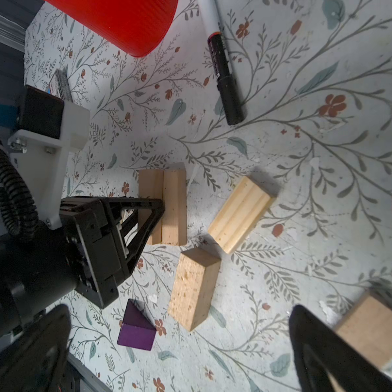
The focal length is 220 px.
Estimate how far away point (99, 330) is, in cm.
33.8
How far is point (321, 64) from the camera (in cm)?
16.2
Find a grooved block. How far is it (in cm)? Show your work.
Position in the image: (239, 214)
Edges: (217, 243), (260, 186)
Size in pixels = √((260 - 217)² + (243 - 186)²) = 71 px
Physical size ≈ 5.9 cm
Depth = focal length · physical size / size in pixels = 220 · 5.9 / 71 = 18.3 cm
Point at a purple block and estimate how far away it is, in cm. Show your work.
Position in the image: (137, 326)
Edges: (122, 321), (156, 330)
Size in pixels = √((156 - 122)² + (330 - 321)²) = 35 px
Physical size ≈ 4.1 cm
Depth = focal length · physical size / size in pixels = 220 · 4.1 / 35 = 25.8 cm
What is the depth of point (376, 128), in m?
0.141
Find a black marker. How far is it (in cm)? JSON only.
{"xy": [224, 68], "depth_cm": 19.7}
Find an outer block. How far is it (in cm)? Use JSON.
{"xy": [375, 329], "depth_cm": 13.0}
